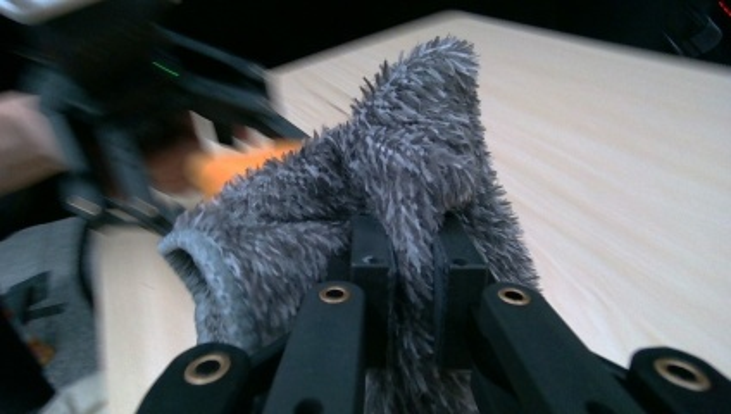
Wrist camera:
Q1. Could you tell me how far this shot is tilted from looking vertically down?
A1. around 50°

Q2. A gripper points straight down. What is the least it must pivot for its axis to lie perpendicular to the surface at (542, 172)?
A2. around 0°

